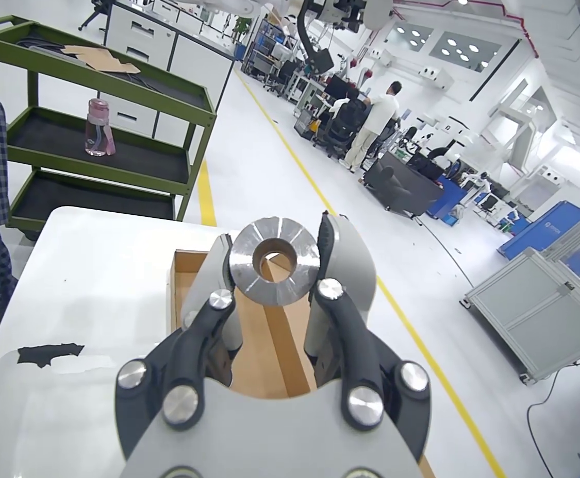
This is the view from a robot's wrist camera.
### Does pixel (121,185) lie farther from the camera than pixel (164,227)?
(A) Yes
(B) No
(A) Yes

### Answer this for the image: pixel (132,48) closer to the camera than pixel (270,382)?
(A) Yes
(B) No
(B) No

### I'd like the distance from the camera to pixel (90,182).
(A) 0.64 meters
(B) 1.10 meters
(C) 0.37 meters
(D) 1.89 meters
(B) 1.10 meters

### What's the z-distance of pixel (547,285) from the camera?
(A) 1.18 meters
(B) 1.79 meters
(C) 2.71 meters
(B) 1.79 meters

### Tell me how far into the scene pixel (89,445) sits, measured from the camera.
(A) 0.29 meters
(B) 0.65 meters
(A) 0.29 meters

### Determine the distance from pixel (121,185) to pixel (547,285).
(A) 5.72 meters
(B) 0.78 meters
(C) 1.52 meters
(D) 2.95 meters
(D) 2.95 meters

